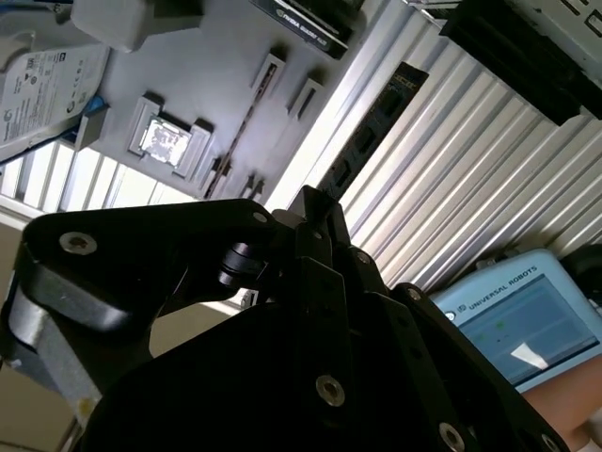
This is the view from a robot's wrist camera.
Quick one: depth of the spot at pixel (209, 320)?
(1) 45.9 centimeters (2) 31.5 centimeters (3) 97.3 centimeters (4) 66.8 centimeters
(1)
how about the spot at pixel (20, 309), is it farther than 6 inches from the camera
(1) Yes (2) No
(2)
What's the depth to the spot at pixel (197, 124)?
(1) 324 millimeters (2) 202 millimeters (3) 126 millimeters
(1)
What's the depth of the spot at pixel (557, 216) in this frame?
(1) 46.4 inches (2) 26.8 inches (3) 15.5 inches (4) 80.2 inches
(3)
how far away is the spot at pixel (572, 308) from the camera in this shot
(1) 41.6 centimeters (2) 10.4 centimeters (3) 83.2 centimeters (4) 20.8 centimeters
(1)
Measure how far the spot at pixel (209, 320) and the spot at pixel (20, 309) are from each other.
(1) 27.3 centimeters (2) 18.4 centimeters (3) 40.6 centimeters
(3)
